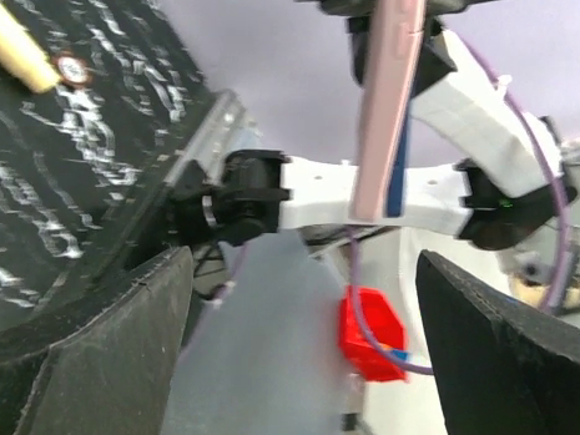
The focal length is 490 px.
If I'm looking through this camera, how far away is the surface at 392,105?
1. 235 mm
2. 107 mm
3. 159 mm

3.

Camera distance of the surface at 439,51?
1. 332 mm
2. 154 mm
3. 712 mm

1.

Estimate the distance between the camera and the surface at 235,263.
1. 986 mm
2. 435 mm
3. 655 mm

3.

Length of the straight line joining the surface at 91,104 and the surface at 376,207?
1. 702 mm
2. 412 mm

2.

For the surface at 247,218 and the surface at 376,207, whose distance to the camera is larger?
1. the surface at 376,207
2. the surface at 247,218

2.

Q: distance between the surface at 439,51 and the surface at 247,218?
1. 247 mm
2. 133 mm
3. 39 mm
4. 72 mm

1.

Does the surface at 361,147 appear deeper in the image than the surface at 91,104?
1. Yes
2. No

2.

